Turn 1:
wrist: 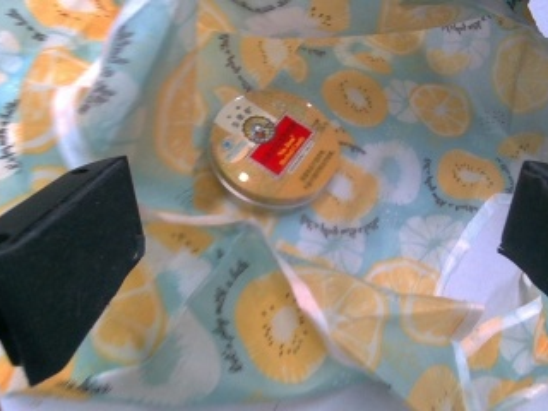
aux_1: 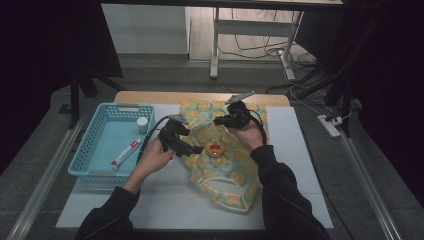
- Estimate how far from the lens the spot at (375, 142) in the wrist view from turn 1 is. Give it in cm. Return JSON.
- {"estimate_cm": 24.1}
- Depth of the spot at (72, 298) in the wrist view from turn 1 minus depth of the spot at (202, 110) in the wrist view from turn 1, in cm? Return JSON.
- {"estimate_cm": -14.0}
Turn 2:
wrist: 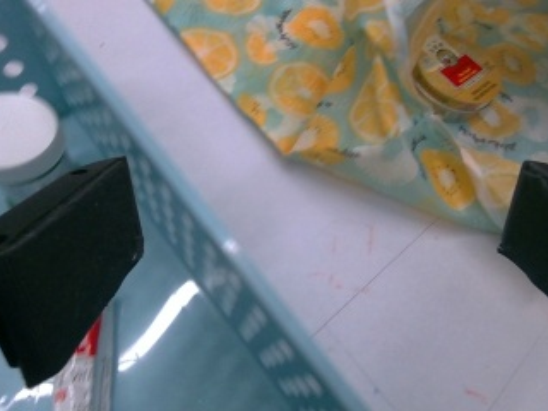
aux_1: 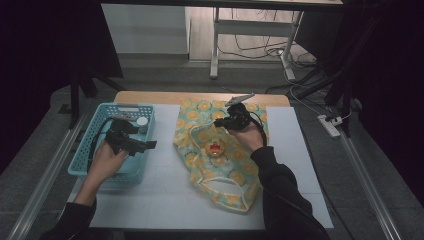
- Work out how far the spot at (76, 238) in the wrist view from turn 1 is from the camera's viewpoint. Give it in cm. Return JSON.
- {"estimate_cm": 6.9}
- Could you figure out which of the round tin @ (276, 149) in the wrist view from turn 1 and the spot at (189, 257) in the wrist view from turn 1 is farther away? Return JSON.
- {"estimate": "round tin @ (276, 149) in the wrist view from turn 1"}
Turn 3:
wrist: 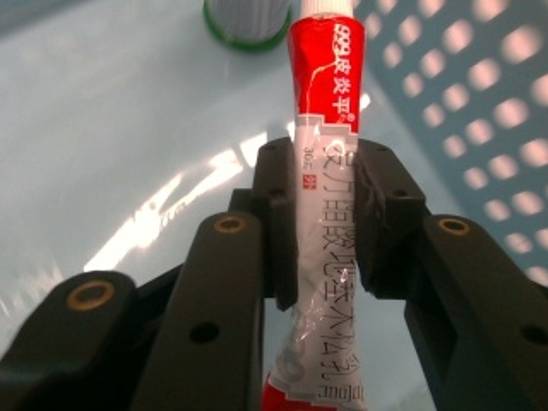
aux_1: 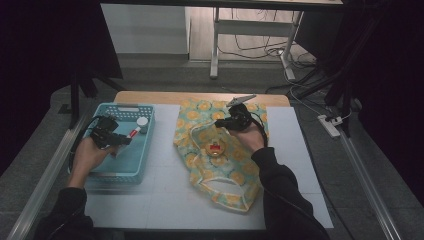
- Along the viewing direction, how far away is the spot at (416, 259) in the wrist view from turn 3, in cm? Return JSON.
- {"estimate_cm": 8.2}
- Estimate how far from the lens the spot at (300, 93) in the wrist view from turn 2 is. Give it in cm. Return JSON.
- {"estimate_cm": 26.7}
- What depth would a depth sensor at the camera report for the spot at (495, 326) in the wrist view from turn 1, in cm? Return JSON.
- {"estimate_cm": 19.8}
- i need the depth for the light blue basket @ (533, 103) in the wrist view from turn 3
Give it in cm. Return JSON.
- {"estimate_cm": 10.4}
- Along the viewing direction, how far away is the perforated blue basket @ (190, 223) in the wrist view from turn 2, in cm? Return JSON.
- {"estimate_cm": 14.4}
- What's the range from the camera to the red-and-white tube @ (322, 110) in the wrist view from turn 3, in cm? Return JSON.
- {"estimate_cm": 8.8}
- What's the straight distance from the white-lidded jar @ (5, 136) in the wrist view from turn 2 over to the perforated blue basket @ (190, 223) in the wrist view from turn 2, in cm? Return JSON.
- {"estimate_cm": 9.3}
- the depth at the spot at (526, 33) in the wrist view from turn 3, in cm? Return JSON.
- {"estimate_cm": 9.6}
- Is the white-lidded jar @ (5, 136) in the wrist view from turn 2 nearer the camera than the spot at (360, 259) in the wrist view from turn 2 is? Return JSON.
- {"estimate": true}
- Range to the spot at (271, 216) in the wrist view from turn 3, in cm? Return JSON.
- {"estimate_cm": 8.3}
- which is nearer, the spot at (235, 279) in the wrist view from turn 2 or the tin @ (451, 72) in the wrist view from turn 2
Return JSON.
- {"estimate": "spot at (235, 279) in the wrist view from turn 2"}
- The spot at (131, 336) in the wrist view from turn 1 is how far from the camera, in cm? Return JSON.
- {"estimate_cm": 13.7}
